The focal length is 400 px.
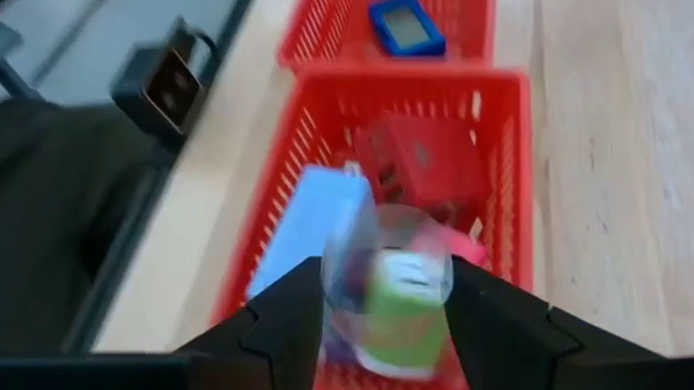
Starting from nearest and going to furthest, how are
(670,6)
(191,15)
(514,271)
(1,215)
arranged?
(514,271)
(670,6)
(1,215)
(191,15)

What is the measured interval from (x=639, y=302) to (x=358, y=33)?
24.0 centimetres

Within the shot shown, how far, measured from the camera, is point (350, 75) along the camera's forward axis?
7.97 inches

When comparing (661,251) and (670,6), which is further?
(670,6)

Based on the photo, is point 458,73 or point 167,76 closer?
point 458,73

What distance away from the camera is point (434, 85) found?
19.4cm

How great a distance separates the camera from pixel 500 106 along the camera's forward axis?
0.618 feet

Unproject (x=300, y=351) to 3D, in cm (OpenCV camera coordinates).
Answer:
(-0.9, 3.0, 7.5)

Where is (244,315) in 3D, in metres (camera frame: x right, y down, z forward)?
(-0.018, 0.021, 0.070)

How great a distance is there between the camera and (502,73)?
0.18m

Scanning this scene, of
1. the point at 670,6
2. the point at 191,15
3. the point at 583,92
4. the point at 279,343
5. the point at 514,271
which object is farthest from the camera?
the point at 191,15

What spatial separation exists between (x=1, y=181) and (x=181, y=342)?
45.9 cm

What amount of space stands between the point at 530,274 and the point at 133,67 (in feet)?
0.81

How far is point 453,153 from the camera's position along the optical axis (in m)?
0.19

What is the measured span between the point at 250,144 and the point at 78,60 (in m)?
1.92

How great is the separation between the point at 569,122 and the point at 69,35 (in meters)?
2.27

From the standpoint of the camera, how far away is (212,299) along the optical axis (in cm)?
21.4

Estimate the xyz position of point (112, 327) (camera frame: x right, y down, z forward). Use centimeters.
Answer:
(-13.0, 7.3, 21.6)

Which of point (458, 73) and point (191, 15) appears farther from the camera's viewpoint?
point (191, 15)

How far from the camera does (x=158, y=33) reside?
174.0cm

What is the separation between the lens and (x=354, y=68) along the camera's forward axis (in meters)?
0.20

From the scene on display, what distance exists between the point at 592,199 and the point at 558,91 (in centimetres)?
7.5

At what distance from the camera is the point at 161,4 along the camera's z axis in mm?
1858
